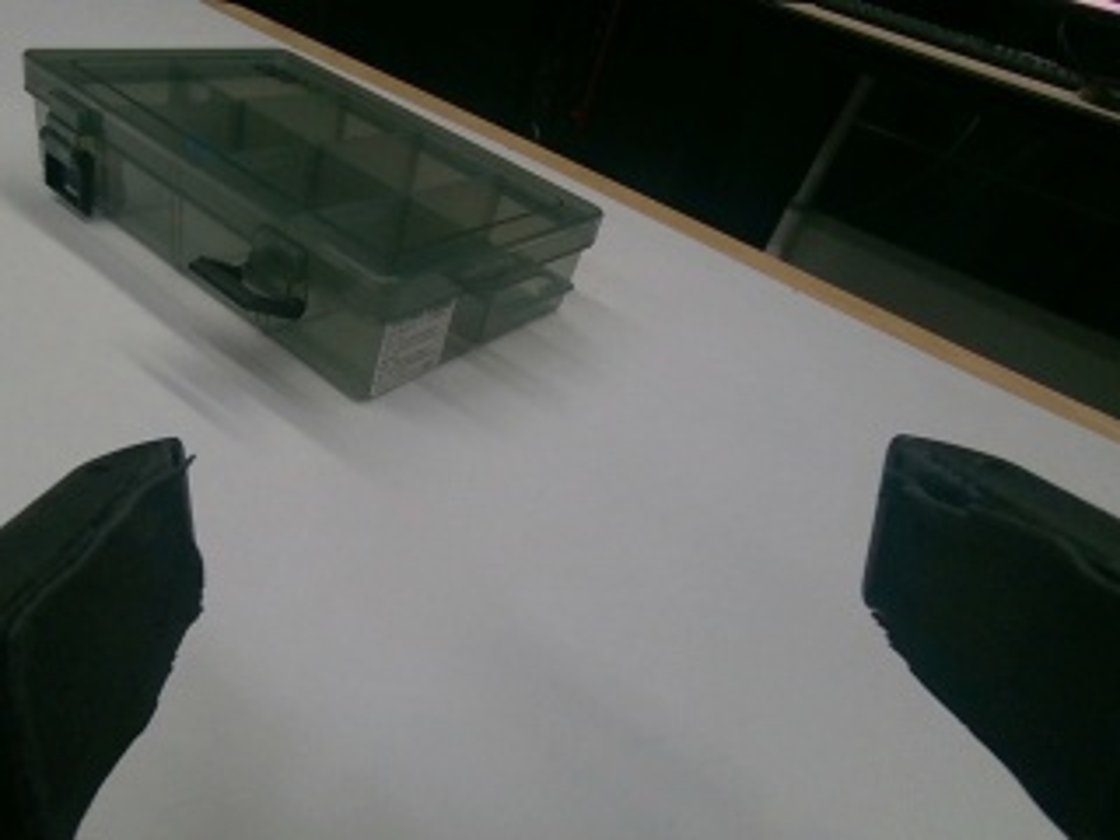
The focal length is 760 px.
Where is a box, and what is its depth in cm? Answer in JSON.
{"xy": [169, 141], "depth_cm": 25.9}
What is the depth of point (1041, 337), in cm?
149.7
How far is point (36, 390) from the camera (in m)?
0.215
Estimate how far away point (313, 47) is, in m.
0.664
